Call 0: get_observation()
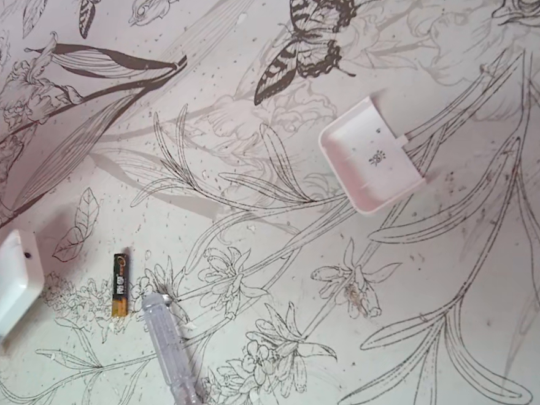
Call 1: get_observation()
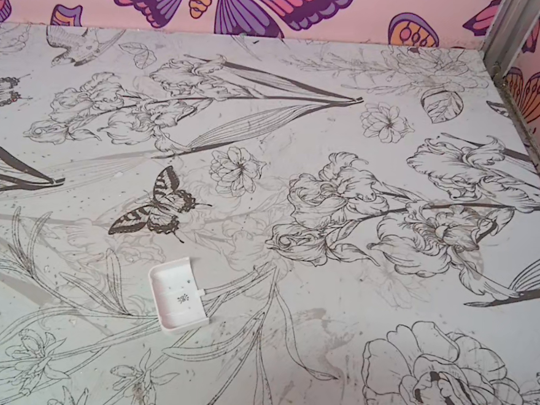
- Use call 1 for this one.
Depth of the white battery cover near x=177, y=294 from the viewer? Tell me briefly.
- About 12.7 inches.
